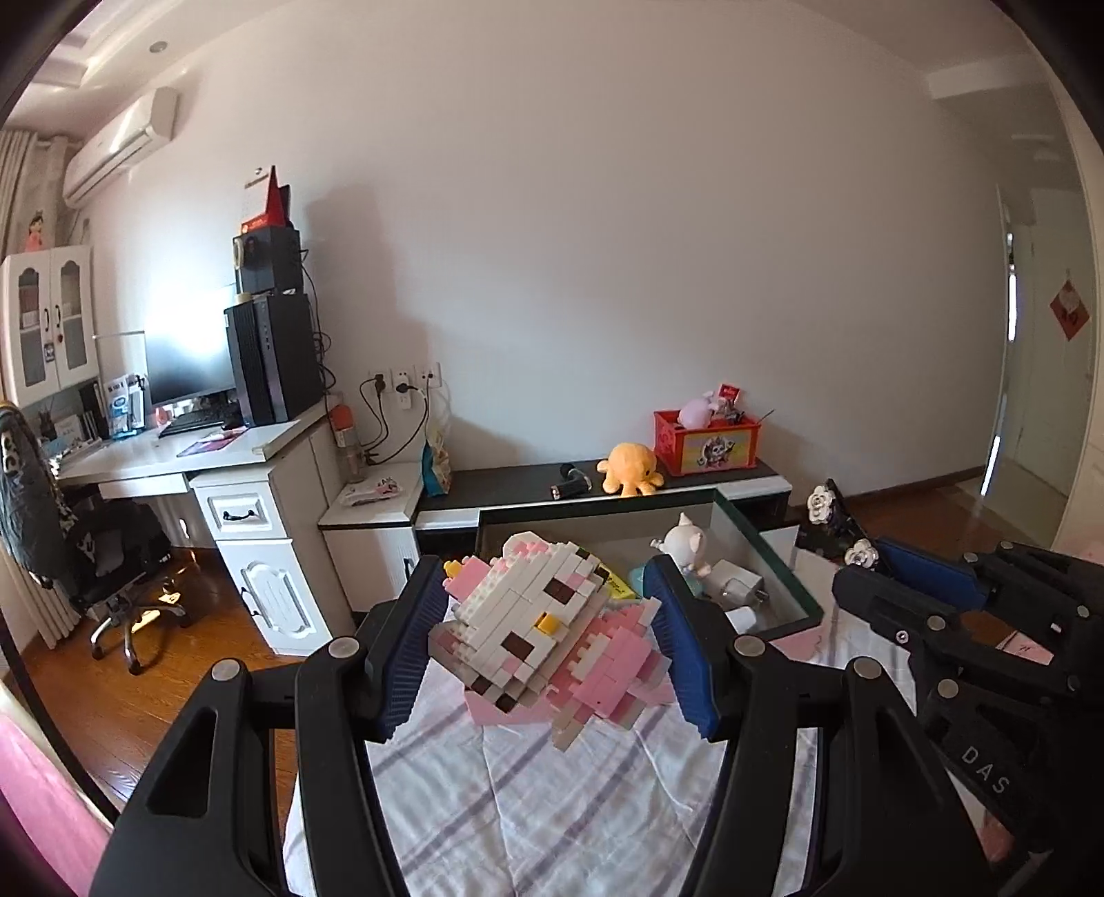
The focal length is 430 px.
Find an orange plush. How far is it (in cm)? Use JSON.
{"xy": [627, 468], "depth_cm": 123.3}
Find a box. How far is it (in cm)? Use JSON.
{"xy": [762, 548], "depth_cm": 36.6}
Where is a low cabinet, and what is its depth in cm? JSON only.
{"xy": [525, 490], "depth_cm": 131.6}
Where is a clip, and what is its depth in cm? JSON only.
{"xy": [838, 524], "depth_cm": 13.0}
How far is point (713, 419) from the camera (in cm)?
137.7
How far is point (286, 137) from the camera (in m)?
1.020
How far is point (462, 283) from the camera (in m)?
1.286
